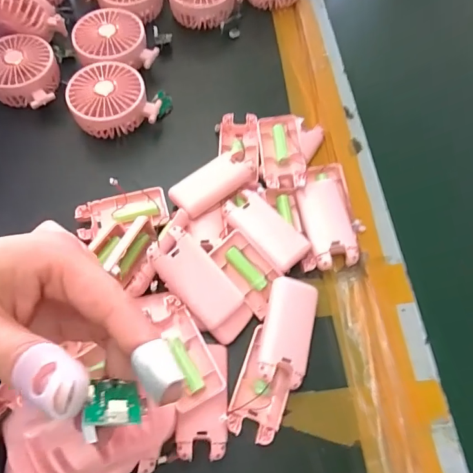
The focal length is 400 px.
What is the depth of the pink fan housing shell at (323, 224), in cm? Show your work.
Edge pixels: (318, 166), (329, 270)
Actual span ≈ 10.8 cm
Span in the image = sqrt((329 - 318)^2 + (270 - 166)^2) = 105 px
Distance from the camera = focal length * actual span / span in the image = 400 * 10.8 / 105 = 41.1 cm
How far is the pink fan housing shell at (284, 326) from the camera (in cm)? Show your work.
Edge pixels: (308, 283), (290, 388)
Actual span ≈ 9.8 cm
Span in the image = sqrt((308 - 290)^2 + (388 - 283)^2) = 107 px
Distance from the camera = focal length * actual span / span in the image = 400 * 9.8 / 107 = 36.6 cm
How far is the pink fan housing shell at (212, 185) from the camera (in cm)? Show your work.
Edge pixels: (177, 207), (251, 161)
Actual span ≈ 9.2 cm
Span in the image = sqrt((251 - 177)^2 + (207 - 161)^2) = 87 px
Distance from the camera = focal length * actual span / span in the image = 400 * 9.2 / 87 = 42.3 cm
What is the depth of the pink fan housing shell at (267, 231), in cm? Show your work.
Edge pixels: (233, 198), (298, 262)
Actual span ≈ 9.3 cm
Span in the image = sqrt((298 - 233)^2 + (262 - 198)^2) = 91 px
Distance from the camera = focal length * actual span / span in the image = 400 * 9.3 / 91 = 40.9 cm
